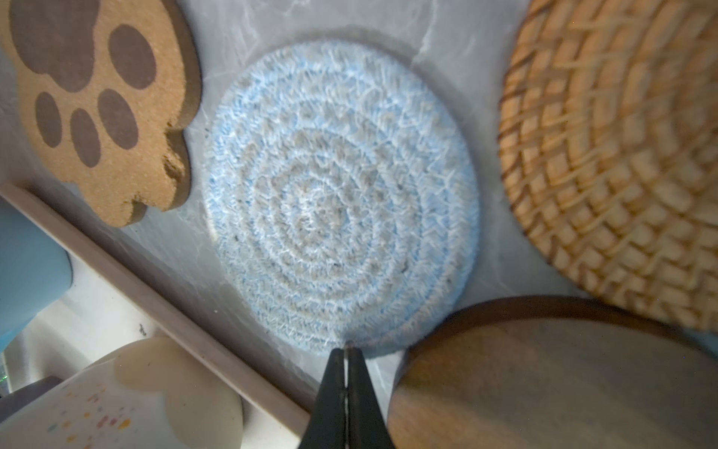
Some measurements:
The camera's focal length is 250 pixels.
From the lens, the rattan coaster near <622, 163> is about 0.060 m away.
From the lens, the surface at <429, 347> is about 0.085 m away.
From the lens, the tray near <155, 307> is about 0.126 m away.
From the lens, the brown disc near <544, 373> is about 0.074 m away.
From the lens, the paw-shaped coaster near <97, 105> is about 0.109 m away.
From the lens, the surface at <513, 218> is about 0.075 m away.
